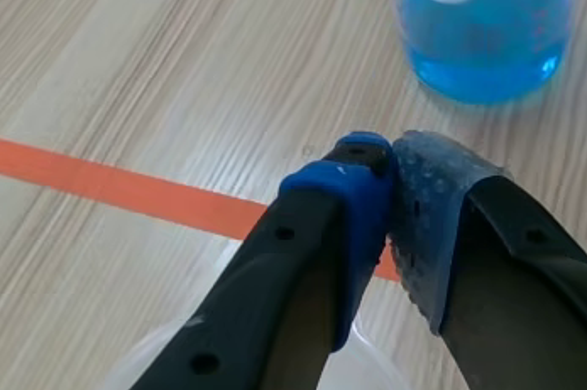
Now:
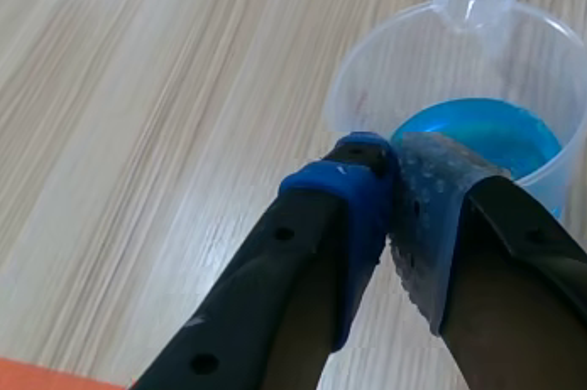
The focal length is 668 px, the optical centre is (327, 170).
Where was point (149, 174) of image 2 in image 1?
[187, 10]
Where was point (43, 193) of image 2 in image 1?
[86, 20]
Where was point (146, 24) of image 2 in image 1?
out of view
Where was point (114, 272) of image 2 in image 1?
[146, 86]
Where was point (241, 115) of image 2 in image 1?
out of view
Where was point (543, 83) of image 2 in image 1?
out of view
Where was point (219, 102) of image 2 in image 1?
out of view
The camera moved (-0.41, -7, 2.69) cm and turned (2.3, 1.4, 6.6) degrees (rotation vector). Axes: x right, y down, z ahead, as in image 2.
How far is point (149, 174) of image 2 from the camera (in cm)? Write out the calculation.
In image 1: (187, 10)
Lens distortion: small
Corrected for the turn = (187, 10) rotated by (-2.3, -1.4, -6.6) degrees = (155, 55)
Disparity in y = 55 - 174 = -119 px
Pixels from centre = 55 - 170 = -115 px
Depth = (focal length * move down - pixels from centre * move ahead) / disparity = (668 * (-7) - (-115) * 2.69) / (-119) = (-4676 - (-309.35)) / (-119) = -4366.65 / (-119) = 36.7 cm
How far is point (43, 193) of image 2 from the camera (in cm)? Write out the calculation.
In image 1: (86, 20)
Lens distortion: small
Corrected for the turn = (86, 20) rotated by (-2.3, -1.4, -6.6) degrees = (55, 76)
Disparity in y = 76 - 193 = -117 px
Pixels from centre = 76 - 170 = -94 px
Depth = (focal length * move down - pixels from centre * move ahead) / disparity = (668 * (-7) - (-94) * 2.69) / (-117) = (-4676 - (-252.86)) / (-117) = -4423.14 / (-117) = 37.8 cm
